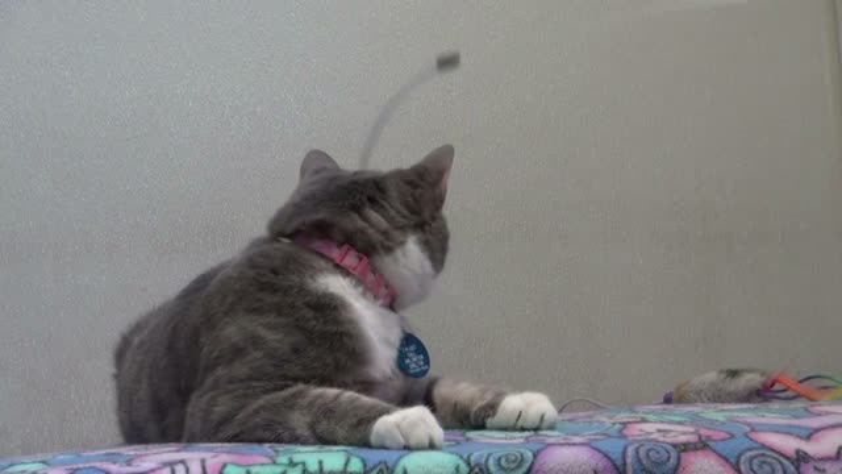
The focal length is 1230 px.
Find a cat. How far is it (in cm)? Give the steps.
Pixel: (312, 331)
Edges: (119, 402), (442, 267)
Size in the image = √((442 - 119)² + (402 - 267)²) = 350 px
Real size ≈ 21.7 cm
Distance = focal length × real size / size in the image = 1230 × 21.7 / 350 = 76.3 cm
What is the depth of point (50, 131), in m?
1.023
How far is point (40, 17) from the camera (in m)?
1.031
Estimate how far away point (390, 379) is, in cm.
77.4
